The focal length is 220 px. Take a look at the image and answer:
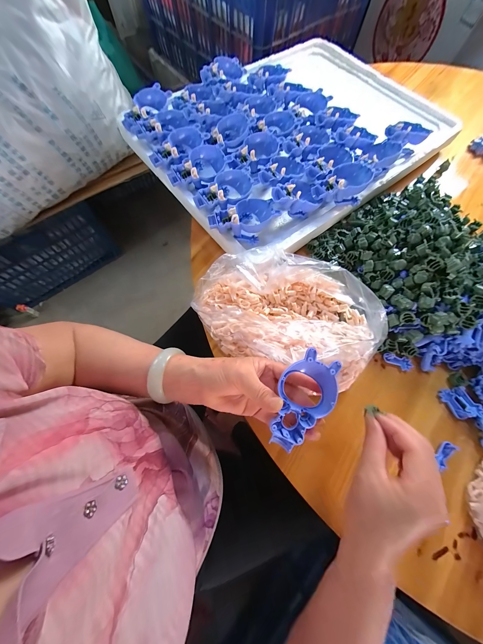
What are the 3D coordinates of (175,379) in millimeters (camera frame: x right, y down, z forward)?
(-78, 67, 260)

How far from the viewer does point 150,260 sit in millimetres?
1269

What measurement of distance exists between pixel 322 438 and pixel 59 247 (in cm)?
132.4

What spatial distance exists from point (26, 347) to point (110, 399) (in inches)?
3.72

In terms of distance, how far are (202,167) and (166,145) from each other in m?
0.063

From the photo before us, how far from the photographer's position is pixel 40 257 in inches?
40.08

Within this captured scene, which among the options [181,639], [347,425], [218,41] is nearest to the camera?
[181,639]

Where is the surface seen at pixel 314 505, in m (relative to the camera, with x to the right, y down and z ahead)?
(0.085, 0.213, 0.255)

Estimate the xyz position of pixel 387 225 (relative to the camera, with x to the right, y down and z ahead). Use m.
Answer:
(0.233, -0.154, 0.351)

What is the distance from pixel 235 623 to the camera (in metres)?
0.685

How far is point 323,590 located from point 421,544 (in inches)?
5.09

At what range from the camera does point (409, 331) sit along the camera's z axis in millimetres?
306

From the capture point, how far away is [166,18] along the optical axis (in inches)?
41.33

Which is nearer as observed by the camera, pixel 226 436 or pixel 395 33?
pixel 226 436

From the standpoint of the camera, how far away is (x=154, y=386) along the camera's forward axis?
0.269m

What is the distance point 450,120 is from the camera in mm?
459

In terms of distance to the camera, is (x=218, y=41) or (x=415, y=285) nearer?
(x=415, y=285)

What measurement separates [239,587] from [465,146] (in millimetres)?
1332

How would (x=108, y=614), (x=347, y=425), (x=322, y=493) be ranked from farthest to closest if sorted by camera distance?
1. (x=347, y=425)
2. (x=322, y=493)
3. (x=108, y=614)

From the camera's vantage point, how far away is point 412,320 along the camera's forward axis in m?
0.301

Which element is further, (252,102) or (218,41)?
(218,41)

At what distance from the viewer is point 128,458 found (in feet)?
0.710

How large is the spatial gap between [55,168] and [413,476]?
1.076 m
